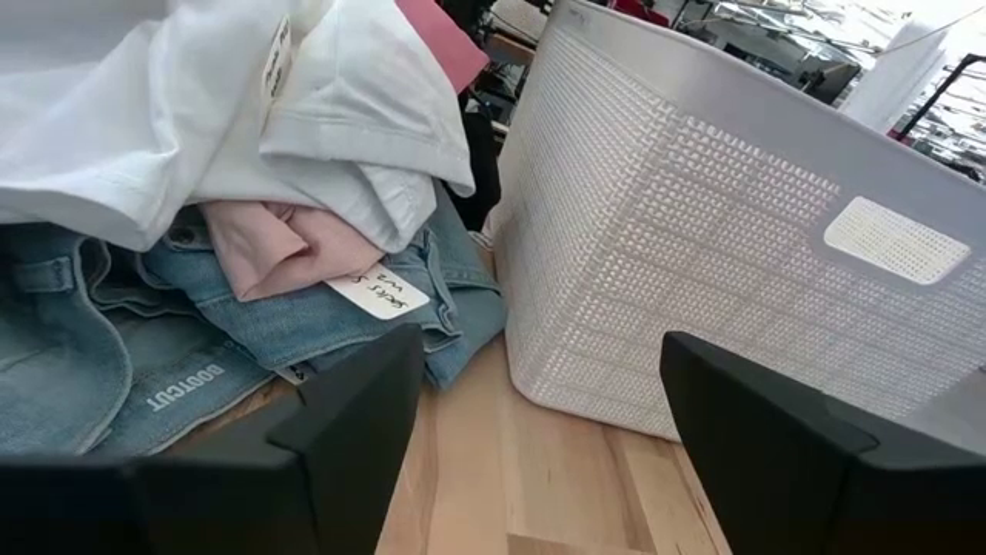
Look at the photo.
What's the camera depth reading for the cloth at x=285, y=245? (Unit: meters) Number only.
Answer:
0.231
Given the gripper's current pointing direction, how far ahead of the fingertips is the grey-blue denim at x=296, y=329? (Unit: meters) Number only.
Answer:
0.127
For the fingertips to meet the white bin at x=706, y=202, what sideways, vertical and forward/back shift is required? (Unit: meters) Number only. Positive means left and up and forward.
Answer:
-0.092, +0.006, +0.139
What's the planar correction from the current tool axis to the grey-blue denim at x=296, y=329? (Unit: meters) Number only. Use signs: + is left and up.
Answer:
+0.107, -0.055
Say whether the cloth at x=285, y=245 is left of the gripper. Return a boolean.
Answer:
true
